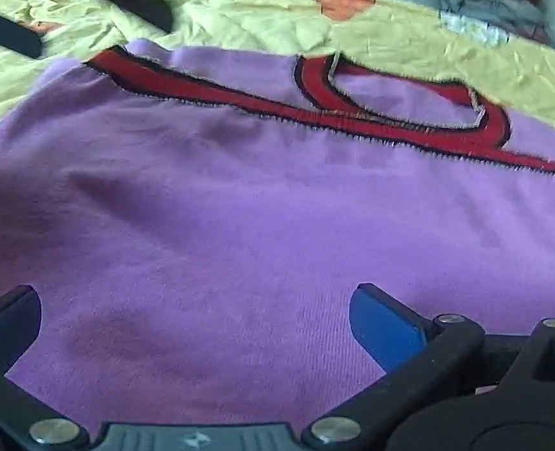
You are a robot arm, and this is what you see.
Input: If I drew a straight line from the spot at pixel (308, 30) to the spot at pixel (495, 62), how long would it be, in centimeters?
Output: 21.6
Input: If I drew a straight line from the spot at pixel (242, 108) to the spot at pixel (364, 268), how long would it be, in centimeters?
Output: 13.6
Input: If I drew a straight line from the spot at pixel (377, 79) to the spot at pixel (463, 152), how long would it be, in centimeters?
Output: 10.7
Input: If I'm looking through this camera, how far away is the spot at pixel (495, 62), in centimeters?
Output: 47.6
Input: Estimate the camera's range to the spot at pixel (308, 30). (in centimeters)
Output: 45.9
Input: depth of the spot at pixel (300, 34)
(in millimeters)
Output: 454
